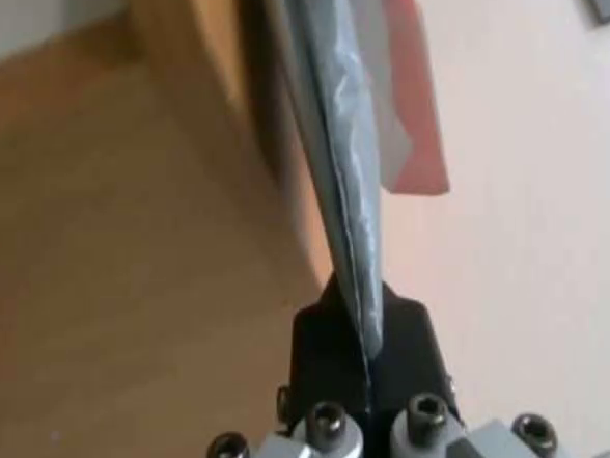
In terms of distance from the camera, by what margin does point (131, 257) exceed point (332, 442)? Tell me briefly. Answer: Around 61 mm deeper.
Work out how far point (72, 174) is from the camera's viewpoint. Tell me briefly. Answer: 124 mm or so.
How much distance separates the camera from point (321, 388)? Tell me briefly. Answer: Roughly 104 mm.
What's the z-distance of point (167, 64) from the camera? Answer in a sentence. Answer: I'd estimate 103 mm.
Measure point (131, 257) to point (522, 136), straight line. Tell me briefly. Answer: Looks like 361 mm.
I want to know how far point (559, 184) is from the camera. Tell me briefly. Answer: Looks like 397 mm.
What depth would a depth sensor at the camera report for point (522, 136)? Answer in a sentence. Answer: Point (522, 136) sits about 419 mm away.
